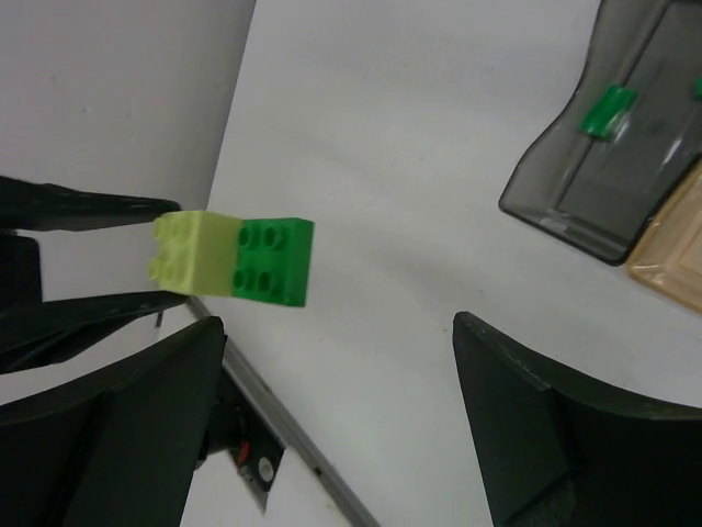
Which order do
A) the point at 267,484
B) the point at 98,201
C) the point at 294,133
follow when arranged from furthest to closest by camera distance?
the point at 267,484 → the point at 294,133 → the point at 98,201

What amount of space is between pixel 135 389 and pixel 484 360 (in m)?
0.083

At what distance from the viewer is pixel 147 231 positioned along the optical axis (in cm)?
73.1

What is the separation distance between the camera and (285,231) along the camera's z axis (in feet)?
0.504

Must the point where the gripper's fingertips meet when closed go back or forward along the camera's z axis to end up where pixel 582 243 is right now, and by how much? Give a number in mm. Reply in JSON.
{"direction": "forward", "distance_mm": 92}

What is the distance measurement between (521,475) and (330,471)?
43.5 cm

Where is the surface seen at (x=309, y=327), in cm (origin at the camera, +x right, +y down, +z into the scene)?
(-5.0, 7.0, 50.3)

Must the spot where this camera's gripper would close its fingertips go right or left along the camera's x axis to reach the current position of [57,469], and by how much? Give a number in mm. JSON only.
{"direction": "left", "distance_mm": 40}

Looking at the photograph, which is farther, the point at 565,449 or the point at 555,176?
the point at 555,176

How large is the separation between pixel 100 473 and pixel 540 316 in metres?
0.300

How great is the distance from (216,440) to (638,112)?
0.559 m

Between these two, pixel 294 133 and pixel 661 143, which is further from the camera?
pixel 294 133

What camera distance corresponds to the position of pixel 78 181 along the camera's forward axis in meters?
0.627

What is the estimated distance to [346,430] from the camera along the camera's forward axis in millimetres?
461

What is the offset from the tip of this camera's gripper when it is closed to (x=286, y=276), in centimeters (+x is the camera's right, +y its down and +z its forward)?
(-1.8, -1.6, 0.2)

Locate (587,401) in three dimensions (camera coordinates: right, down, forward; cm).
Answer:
(4.0, 2.3, 7.3)

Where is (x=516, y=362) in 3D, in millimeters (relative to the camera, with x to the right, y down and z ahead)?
(37, 22, 97)

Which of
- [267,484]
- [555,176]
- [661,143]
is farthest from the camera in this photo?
[267,484]

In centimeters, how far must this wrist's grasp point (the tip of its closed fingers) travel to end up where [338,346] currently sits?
32.7

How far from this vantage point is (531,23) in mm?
319

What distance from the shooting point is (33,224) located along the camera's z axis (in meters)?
0.169

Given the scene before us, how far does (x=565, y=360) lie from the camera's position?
30.3 centimetres

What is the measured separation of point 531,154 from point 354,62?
26.1cm

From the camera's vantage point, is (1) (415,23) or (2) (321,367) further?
(2) (321,367)

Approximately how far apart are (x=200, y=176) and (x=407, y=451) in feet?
1.867

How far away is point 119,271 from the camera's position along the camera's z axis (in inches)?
28.77

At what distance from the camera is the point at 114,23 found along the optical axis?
569mm
